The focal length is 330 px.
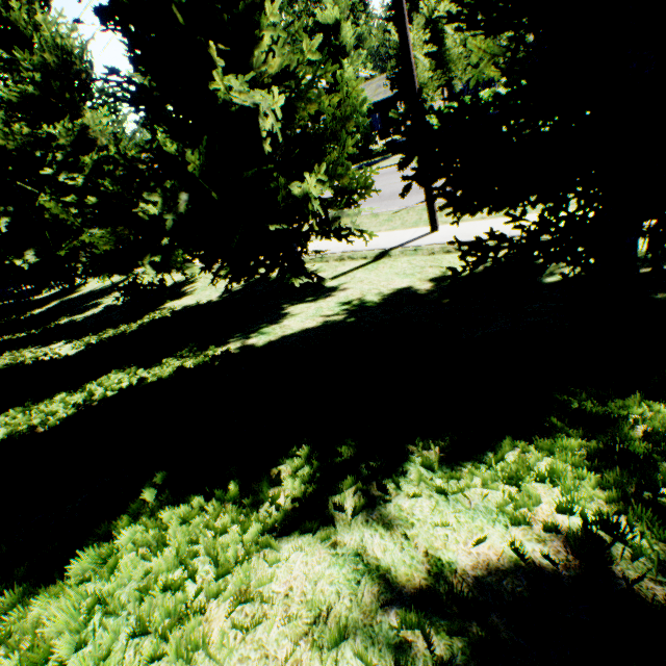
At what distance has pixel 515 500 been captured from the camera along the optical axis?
174cm

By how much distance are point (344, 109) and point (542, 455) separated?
5991 millimetres

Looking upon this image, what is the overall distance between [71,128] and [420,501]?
35.5ft

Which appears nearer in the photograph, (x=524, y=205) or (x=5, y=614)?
(x=5, y=614)

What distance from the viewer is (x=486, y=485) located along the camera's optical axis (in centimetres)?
185

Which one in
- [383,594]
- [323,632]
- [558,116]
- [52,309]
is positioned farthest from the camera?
[52,309]

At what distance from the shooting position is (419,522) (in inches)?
67.4

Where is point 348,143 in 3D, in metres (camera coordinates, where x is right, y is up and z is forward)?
(0.24, 2.97, 5.20)

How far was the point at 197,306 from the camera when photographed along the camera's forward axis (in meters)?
8.99

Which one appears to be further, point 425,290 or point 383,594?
point 425,290

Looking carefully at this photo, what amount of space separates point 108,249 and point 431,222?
8.28 meters

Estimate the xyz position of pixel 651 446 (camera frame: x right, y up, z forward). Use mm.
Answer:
(1706, -610, 1781)

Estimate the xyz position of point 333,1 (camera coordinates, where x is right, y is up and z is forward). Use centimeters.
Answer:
(3, 2197, 2208)

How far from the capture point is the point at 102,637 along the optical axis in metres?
1.40

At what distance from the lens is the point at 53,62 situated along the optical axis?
751cm

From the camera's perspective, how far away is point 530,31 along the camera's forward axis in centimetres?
330

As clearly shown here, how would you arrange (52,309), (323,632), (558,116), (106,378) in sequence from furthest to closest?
(52,309) → (106,378) → (558,116) → (323,632)

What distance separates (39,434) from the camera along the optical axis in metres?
4.28

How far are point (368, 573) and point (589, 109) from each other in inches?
148

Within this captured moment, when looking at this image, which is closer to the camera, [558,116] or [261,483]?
[261,483]

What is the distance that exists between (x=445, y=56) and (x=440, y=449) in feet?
97.6

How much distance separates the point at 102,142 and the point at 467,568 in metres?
11.9

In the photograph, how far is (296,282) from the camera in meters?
5.75
